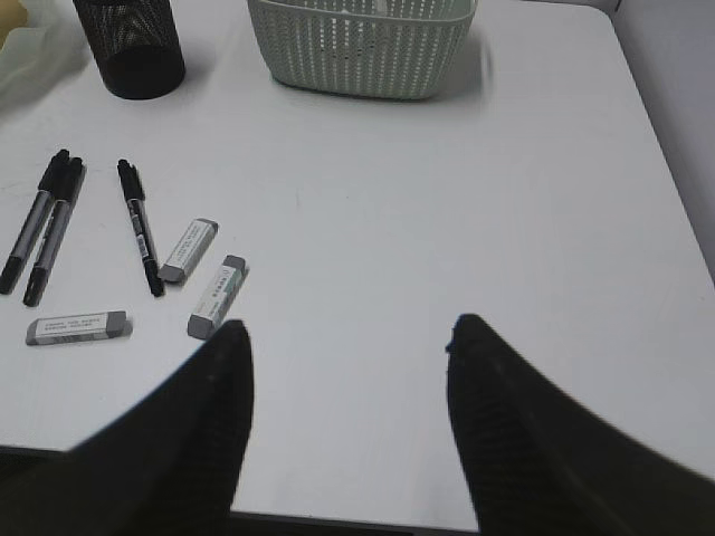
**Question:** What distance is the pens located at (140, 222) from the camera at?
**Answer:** Approximately 15.8in

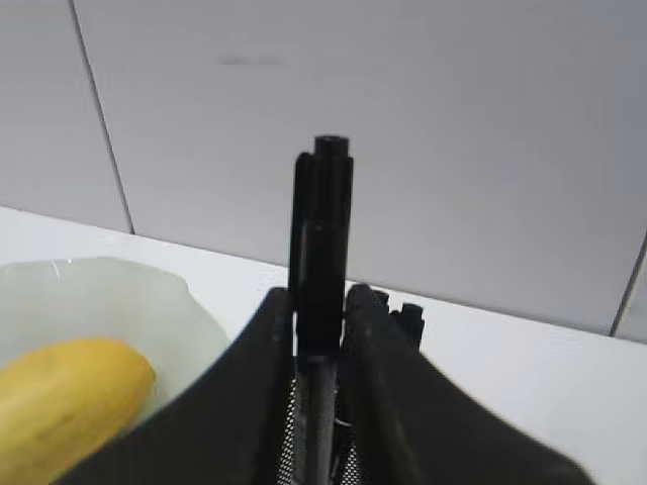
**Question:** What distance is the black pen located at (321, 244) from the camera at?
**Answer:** Approximately 4.3in

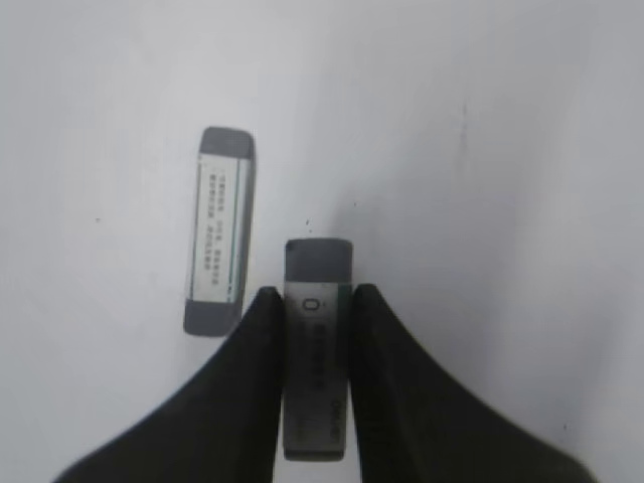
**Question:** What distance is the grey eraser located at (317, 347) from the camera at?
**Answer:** Approximately 4.1in

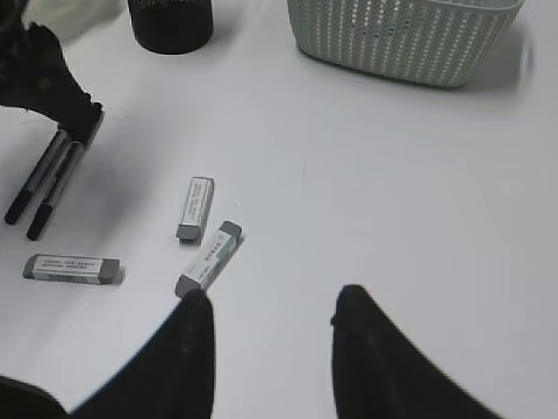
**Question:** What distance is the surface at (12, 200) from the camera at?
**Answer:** Approximately 16.2in

